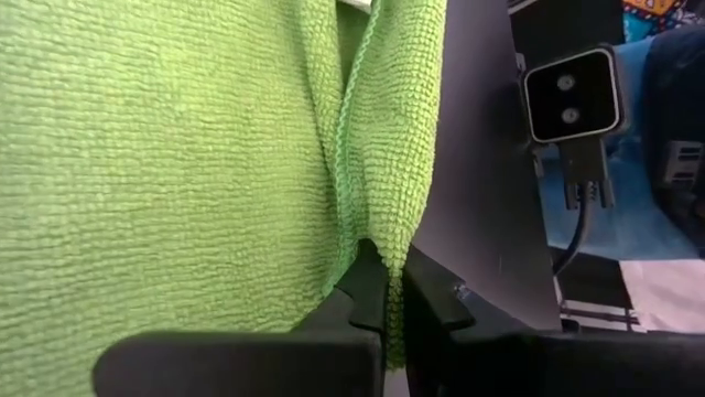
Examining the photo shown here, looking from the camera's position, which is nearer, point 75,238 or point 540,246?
point 75,238

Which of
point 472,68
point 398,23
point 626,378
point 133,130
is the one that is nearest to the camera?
point 626,378

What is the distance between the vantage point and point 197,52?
98 millimetres

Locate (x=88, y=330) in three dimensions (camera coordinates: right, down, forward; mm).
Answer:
(-59, 29, 78)

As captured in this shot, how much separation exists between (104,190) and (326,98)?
70 millimetres

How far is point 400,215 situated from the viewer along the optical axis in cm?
9.3

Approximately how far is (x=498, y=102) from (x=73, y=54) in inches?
7.32

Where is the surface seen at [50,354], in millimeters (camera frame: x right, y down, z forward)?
(-64, 32, 74)

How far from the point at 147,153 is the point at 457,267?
0.422ft

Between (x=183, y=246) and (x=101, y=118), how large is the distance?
0.117 feet

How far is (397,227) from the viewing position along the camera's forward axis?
0.301 ft

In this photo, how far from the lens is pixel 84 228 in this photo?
79mm

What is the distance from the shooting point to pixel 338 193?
11.7cm

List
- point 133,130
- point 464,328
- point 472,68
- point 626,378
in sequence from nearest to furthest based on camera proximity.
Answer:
point 626,378
point 464,328
point 133,130
point 472,68

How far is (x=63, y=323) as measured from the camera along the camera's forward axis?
0.07 m

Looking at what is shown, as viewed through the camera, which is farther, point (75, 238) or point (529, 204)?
point (529, 204)

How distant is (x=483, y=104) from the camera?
18.6cm

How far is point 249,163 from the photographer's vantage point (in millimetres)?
105

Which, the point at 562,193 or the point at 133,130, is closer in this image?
the point at 133,130

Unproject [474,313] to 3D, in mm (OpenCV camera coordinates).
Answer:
(21, 20, 63)

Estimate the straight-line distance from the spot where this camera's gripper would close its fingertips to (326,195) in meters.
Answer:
0.03

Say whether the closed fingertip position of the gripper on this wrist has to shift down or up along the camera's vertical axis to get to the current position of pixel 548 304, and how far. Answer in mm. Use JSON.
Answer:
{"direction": "down", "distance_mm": 43}

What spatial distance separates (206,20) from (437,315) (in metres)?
0.10

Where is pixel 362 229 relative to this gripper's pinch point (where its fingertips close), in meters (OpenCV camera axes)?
(-0.008, -0.010, 0.000)

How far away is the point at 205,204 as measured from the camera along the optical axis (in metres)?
0.10

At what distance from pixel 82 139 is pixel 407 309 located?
84 millimetres

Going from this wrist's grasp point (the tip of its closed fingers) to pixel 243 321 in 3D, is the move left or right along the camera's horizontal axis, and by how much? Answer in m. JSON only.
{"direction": "left", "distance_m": 0.041}
